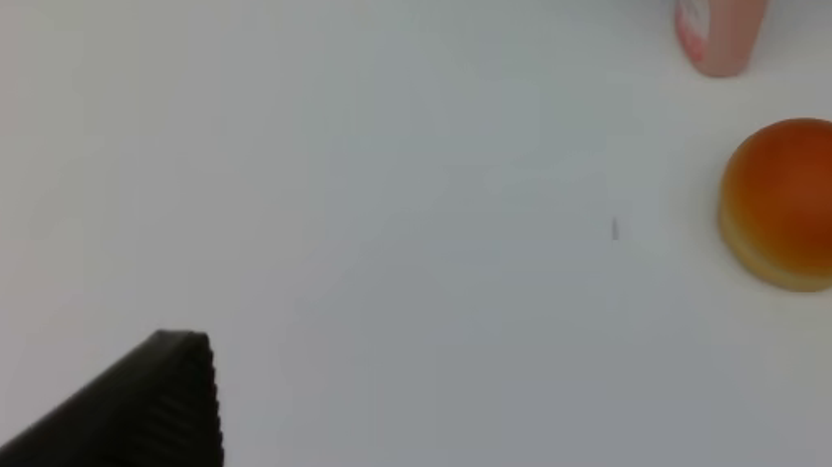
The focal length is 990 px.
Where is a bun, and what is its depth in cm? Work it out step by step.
Position in the image: (805, 190)
Edge pixels: (805, 120), (805, 289)
Span in pixels = 289 − 120 = 169 px
Real span ≈ 6.8 cm
Depth = focal length × real span ÷ span in pixels = 990 × 6.8 ÷ 169 = 39.8 cm
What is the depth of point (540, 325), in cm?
40.6
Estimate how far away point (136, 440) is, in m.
0.093
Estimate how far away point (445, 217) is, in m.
0.434
